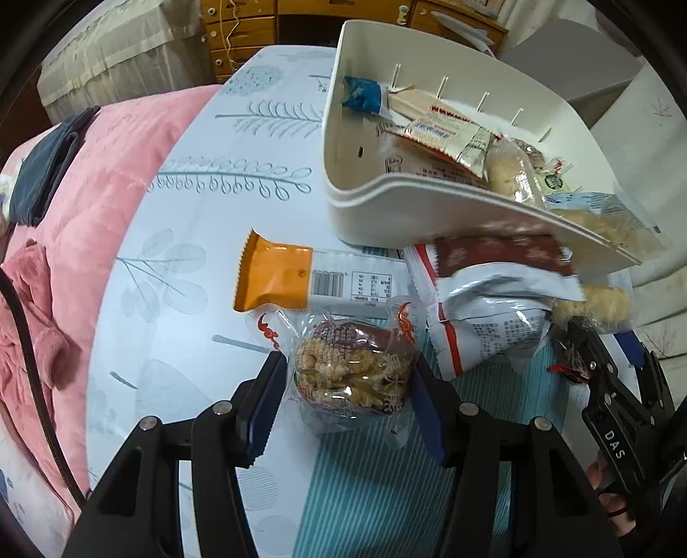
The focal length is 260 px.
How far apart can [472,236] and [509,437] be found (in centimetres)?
11.5

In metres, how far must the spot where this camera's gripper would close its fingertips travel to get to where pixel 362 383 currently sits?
0.030

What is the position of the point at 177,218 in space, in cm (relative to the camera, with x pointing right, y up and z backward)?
(-13.6, 6.0, -18.2)

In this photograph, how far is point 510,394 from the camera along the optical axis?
169 millimetres

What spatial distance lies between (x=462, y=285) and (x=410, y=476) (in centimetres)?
13.5

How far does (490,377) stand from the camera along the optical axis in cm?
17.2

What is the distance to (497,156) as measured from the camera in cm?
14.8

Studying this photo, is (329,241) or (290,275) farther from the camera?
(329,241)

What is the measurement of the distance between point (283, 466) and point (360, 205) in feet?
0.542

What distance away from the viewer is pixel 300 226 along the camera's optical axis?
189 mm

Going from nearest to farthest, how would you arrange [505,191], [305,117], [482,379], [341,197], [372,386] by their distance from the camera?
[372,386] < [341,197] < [505,191] < [482,379] < [305,117]

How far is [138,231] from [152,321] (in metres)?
0.086

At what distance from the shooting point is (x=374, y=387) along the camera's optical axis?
0.101 metres

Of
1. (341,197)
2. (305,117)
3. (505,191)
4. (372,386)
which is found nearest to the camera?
(372,386)

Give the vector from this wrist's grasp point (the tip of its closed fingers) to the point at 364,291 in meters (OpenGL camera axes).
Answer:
(0.014, 0.035, -0.029)

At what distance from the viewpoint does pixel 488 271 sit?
0.410 ft

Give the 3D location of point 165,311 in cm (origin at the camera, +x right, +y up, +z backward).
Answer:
(-13.0, -1.5, -16.2)

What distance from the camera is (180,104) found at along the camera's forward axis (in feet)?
1.234

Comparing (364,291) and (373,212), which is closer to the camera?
(373,212)

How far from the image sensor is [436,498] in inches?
5.62

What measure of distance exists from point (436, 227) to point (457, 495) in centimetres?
13.1

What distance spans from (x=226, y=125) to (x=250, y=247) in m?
0.162

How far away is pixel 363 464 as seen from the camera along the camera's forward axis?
0.488 ft

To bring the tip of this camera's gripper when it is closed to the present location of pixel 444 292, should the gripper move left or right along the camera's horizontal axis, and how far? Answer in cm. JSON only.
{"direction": "right", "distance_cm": 5.6}

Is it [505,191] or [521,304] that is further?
[505,191]

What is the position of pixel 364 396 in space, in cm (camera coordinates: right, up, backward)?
(0.9, -4.3, -10.1)

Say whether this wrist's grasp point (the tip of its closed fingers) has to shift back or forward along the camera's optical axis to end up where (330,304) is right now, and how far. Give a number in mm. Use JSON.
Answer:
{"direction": "forward", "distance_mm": 29}
